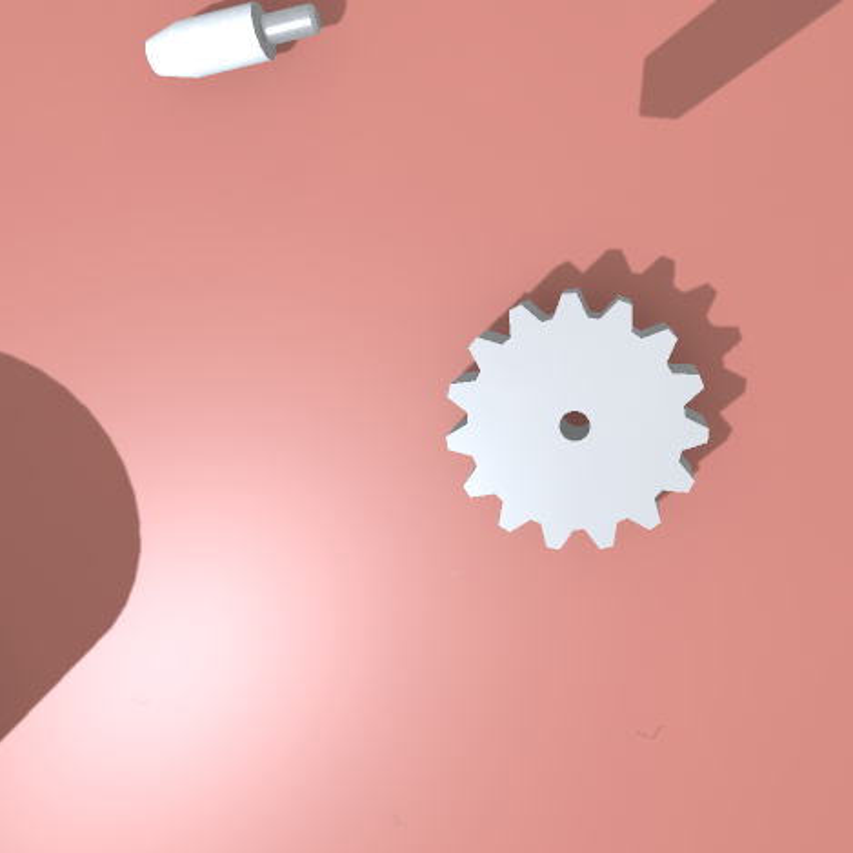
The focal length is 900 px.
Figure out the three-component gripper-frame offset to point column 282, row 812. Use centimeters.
Left: 5.4 centimeters, down: 10.3 centimeters, forward: 10.8 centimeters.
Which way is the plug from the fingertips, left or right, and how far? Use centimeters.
Left: 5.2 centimeters.
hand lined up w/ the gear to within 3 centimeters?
Yep.
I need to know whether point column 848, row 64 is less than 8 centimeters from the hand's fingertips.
Nope.
